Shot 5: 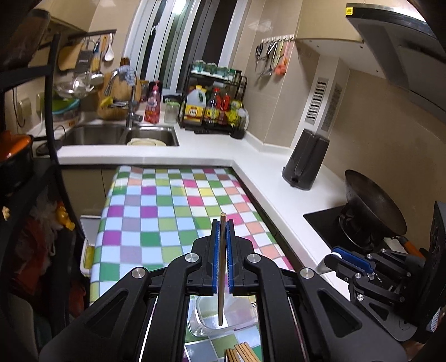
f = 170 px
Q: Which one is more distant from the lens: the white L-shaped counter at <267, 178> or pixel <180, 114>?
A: Pixel <180, 114> is more distant.
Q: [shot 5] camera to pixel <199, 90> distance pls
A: 94.0 centimeters, roughly.
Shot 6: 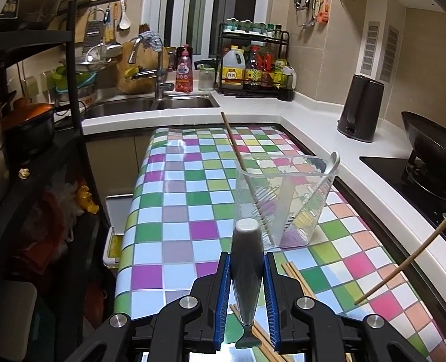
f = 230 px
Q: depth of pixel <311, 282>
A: I'd estimate 31.6 centimeters.
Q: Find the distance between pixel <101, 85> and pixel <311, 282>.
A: I'd say 141.1 centimeters.
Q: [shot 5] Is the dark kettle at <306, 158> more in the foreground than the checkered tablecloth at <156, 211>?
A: no
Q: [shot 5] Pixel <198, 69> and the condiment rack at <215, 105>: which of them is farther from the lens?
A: That would be the condiment rack at <215, 105>.
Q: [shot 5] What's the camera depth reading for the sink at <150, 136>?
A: Maybe 94.2 centimeters.
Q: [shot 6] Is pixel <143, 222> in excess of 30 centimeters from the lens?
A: yes
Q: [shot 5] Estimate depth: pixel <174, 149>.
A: 72.6 centimeters, roughly.
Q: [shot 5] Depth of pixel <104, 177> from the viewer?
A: Looks like 59.9 centimeters.
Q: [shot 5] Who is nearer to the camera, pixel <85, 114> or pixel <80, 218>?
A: Pixel <80, 218> sits closer.
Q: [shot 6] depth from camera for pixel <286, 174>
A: About 29.8 centimeters from the camera.
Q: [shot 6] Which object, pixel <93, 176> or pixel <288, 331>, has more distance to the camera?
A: Pixel <93, 176> lies farther out.
